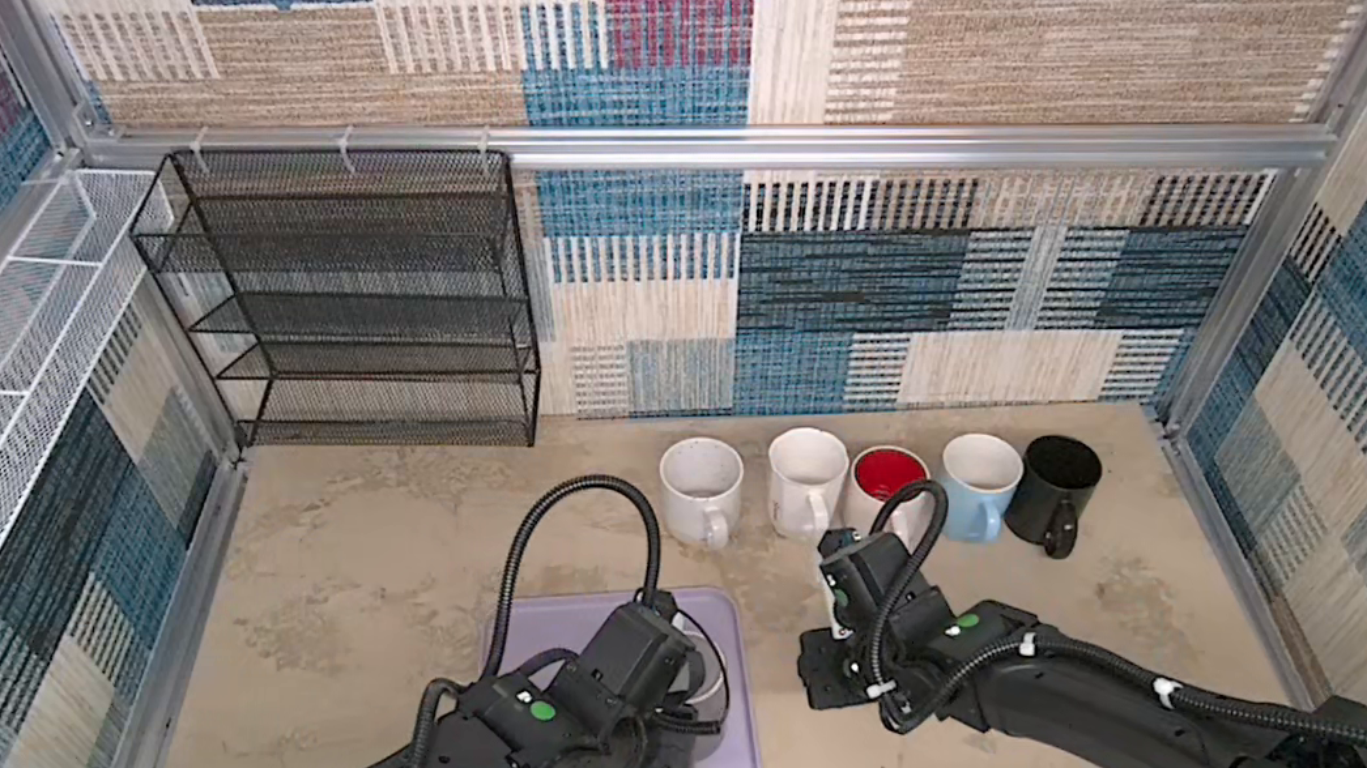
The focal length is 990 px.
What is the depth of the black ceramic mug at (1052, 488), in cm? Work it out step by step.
Real size ≈ 12.0 cm
Opposite edges: (1033, 539), (1072, 437)
Apparent size = sqrt((1072 - 1033)^2 + (539 - 437)^2) = 109 px
Depth = focal length * real size / apparent size = 990 * 12.0 / 109 = 109.0 cm
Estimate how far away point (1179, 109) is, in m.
0.968
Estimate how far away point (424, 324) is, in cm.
116.0
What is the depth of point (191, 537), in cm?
118.8
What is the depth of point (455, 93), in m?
0.937
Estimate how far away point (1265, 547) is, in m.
1.111
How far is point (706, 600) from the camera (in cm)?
106.0
